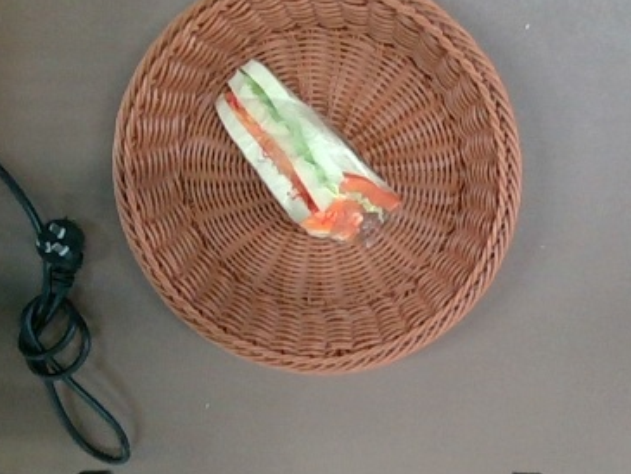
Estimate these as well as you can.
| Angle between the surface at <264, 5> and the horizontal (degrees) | 60 |
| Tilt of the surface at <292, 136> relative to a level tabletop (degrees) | 47 |
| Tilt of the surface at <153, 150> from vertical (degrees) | 30 |
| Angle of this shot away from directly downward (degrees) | 16 |
